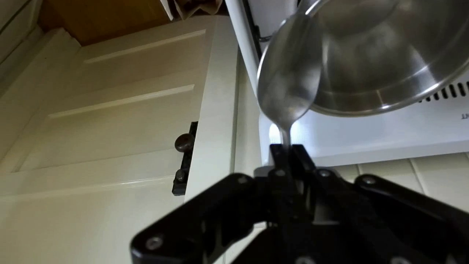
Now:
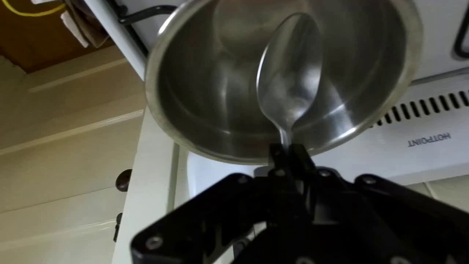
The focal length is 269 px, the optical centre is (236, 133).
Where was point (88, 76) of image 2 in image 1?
[139, 52]
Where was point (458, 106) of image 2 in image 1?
out of view
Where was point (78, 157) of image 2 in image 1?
[135, 122]
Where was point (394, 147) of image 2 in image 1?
[445, 119]
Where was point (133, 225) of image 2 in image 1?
[200, 175]
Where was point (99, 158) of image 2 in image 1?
[154, 124]
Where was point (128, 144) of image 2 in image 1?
[181, 114]
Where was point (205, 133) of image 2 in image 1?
hidden
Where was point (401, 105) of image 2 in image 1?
[458, 84]
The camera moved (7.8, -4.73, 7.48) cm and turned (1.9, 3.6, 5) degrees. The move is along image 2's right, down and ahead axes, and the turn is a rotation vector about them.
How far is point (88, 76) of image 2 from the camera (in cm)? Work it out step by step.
In image 1: (139, 52)
Lens distortion: small
Corrected for the turn = (139, 52) rotated by (-1.9, -3.6, -5) degrees = (114, 69)
Shift in x = 114 − 88 = 26 px
Pixels from centre = 114 − 236 = -122 px
Depth = (focal length × move right − pixels from centre × move ahead) ÷ shift = (269 × 7.8 − (-122) × 7.48) ÷ 26 = (2098.2 − (-912.56)) ÷ 26 = 3010.76 ÷ 26 = 115.8 cm
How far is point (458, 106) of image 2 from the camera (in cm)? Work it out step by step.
In image 1: out of view, so can't triangulate
Depth ≈ 31.3 cm
